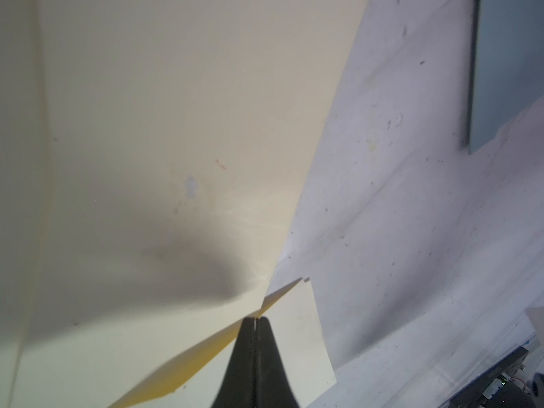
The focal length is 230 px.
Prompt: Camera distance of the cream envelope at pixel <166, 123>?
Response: 67mm

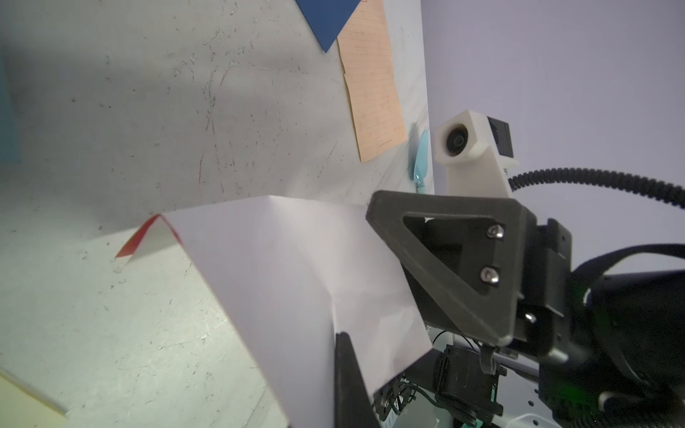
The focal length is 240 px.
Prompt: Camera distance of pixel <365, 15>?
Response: 327mm

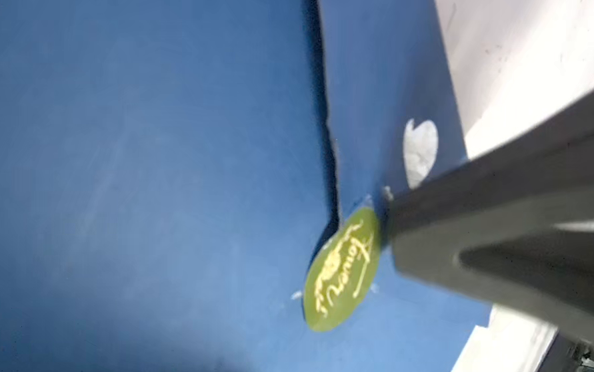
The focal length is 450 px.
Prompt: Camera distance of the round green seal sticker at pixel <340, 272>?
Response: 108mm

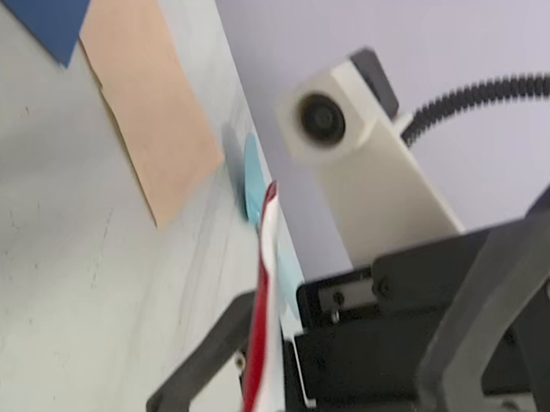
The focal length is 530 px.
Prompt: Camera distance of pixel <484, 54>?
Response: 624mm

